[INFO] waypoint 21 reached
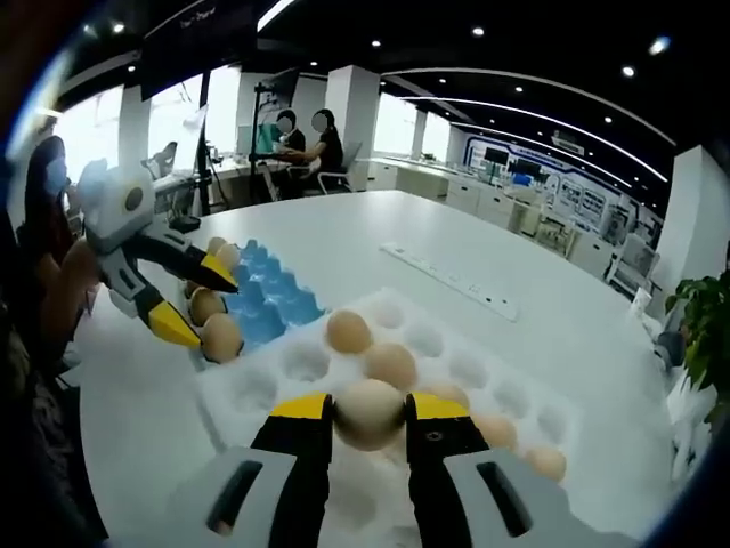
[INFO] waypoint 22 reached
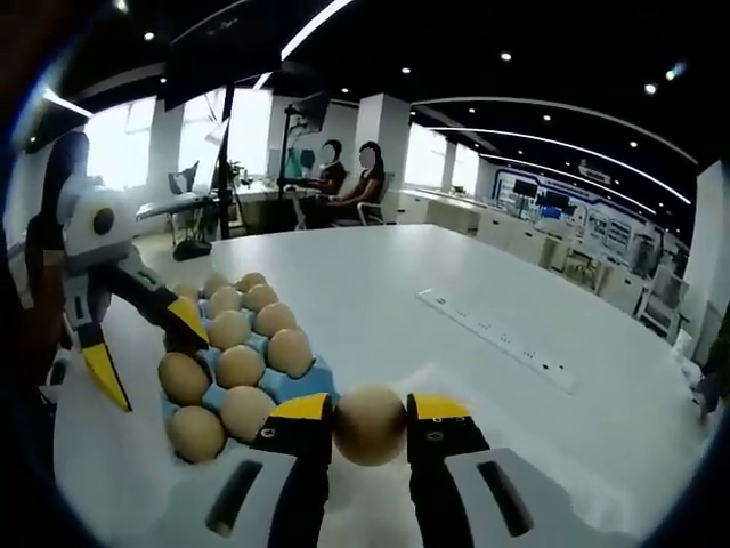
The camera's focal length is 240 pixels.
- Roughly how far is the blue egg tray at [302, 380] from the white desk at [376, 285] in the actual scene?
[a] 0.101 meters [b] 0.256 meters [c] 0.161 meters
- b
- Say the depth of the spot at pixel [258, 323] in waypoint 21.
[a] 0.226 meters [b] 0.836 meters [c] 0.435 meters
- a
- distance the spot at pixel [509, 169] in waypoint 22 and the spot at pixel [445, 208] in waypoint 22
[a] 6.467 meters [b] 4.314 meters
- b
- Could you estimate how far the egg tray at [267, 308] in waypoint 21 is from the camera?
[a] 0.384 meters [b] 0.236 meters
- b
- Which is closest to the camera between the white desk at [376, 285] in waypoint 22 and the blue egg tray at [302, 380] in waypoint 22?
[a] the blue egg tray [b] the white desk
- a
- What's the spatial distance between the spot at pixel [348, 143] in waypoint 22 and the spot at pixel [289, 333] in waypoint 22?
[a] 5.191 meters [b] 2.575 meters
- a
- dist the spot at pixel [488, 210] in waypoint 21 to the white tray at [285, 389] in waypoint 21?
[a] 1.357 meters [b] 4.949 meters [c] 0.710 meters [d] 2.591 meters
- d
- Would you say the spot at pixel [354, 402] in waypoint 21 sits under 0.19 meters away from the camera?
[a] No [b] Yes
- b
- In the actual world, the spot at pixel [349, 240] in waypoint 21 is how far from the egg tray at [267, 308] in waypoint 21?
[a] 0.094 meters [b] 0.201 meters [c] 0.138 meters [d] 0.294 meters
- d
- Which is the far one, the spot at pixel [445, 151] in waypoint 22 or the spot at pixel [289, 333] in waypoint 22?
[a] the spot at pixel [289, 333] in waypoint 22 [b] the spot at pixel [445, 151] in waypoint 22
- b
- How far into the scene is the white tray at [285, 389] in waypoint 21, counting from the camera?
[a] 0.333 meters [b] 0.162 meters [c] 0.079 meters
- b
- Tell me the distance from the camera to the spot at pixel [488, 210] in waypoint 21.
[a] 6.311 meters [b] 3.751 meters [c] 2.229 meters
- c
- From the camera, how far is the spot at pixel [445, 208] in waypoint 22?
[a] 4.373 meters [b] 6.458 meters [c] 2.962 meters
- c
